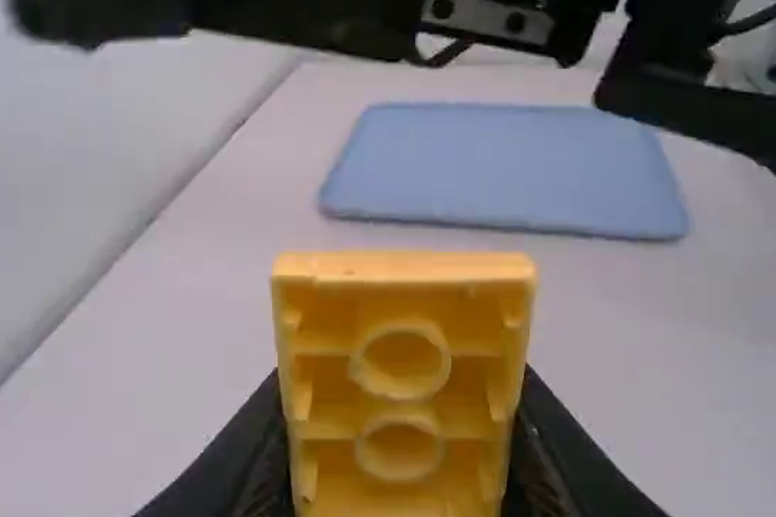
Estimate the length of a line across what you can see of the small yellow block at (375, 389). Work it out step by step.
True size ≈ 3.2 cm
Opposite edges: (281, 389), (520, 389)
Apparent size = 520 - 281 = 239 px
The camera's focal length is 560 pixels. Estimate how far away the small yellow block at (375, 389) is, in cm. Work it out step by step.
Depth = focal length · true size / apparent size = 560 · 3.2 / 239 = 7.5 cm
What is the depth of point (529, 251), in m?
0.54
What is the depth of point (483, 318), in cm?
7.0
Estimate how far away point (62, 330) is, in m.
0.48
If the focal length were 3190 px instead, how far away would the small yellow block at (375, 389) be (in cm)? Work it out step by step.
Depth = focal length · true size / apparent size = 3190 · 3.2 / 239 = 42.7 cm
